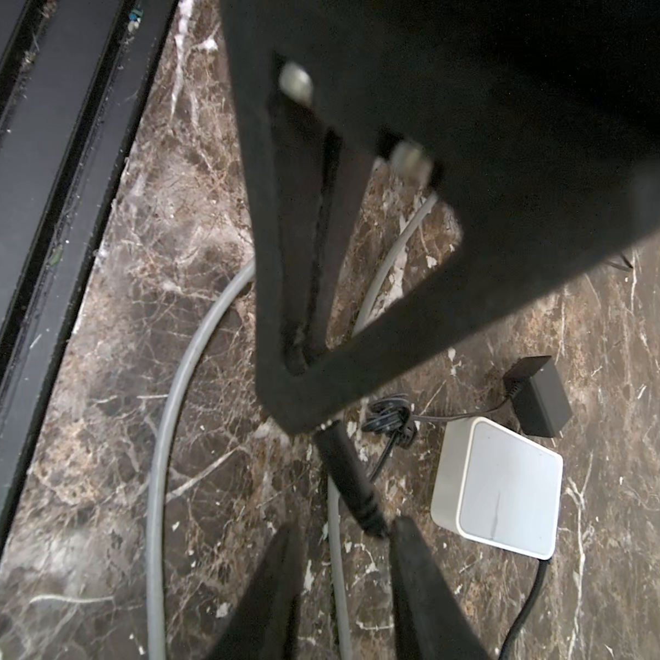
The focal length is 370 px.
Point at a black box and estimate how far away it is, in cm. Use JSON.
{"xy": [543, 413], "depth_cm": 27.7}
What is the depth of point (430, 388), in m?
0.25
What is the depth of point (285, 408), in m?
0.09
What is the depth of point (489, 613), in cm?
25.7
